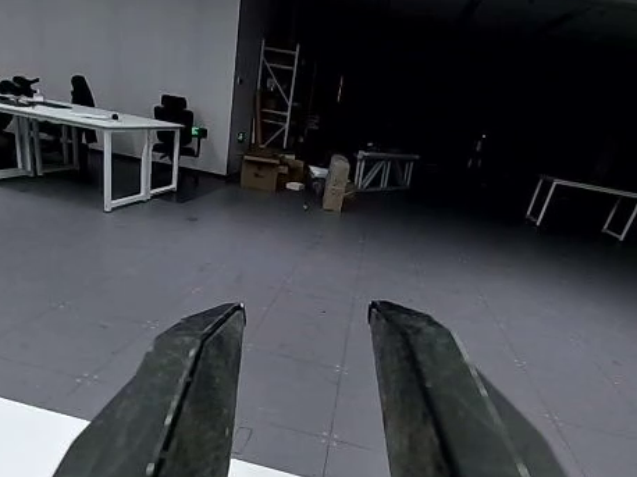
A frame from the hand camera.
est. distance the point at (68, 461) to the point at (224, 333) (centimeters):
3.4
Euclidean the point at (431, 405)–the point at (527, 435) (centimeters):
1.3
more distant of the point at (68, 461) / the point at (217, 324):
point at (217, 324)
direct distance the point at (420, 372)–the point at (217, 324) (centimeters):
3.9
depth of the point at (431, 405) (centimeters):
5.9
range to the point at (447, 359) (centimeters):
6.8
